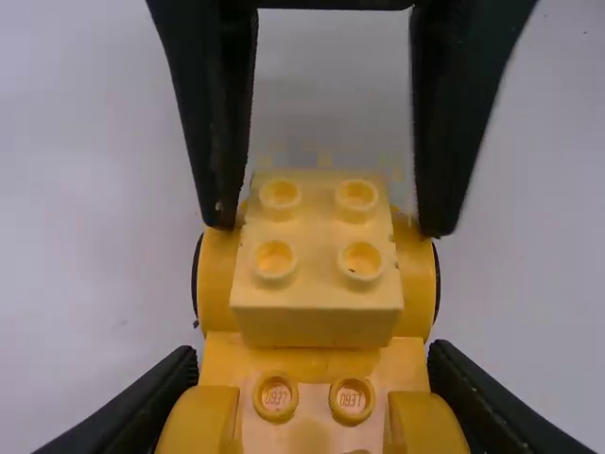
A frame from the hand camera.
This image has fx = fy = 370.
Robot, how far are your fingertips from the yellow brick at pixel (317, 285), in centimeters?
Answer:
3.3 centimeters
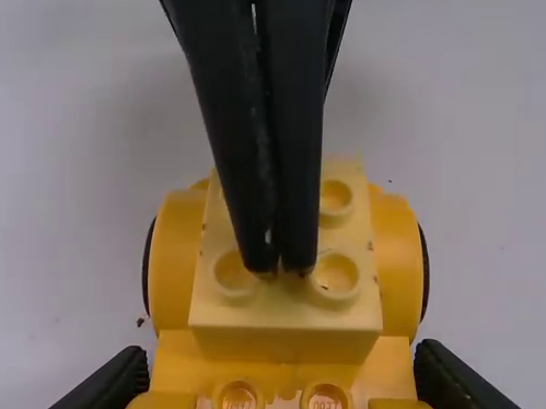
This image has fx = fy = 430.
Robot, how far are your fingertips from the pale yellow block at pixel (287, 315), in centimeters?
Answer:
3.2 centimeters
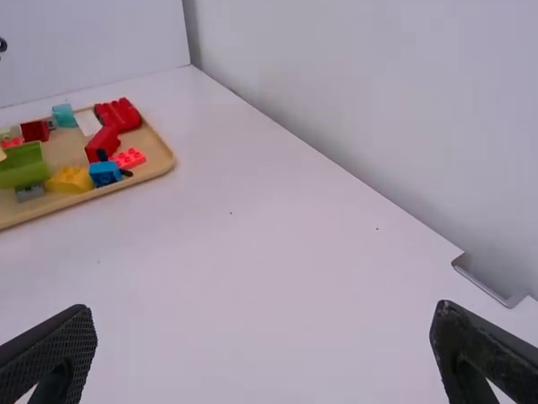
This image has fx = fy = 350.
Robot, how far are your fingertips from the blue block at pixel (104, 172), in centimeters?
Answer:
41.3 centimeters
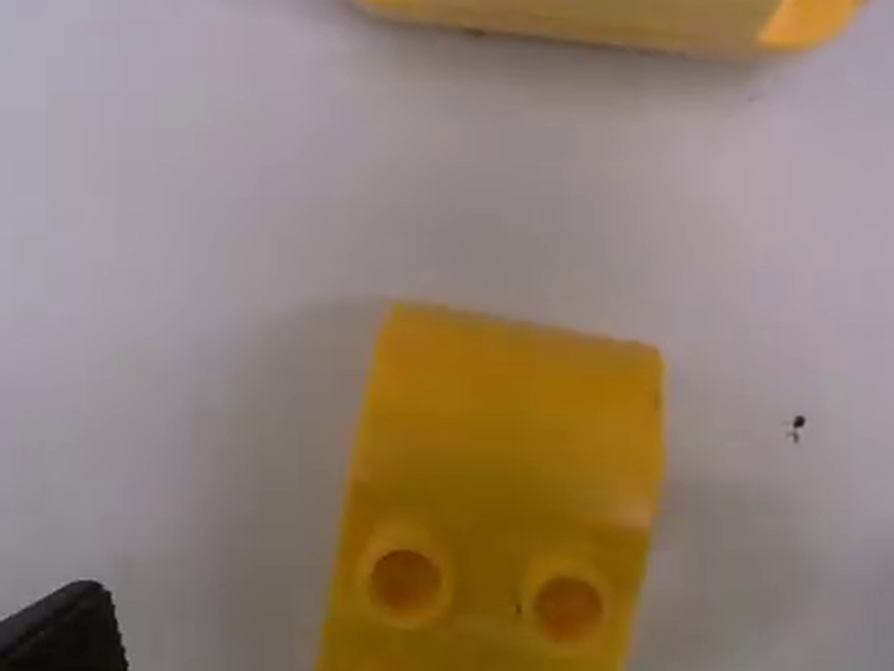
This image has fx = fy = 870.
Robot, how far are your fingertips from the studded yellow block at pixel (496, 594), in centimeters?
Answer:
1.2 centimeters
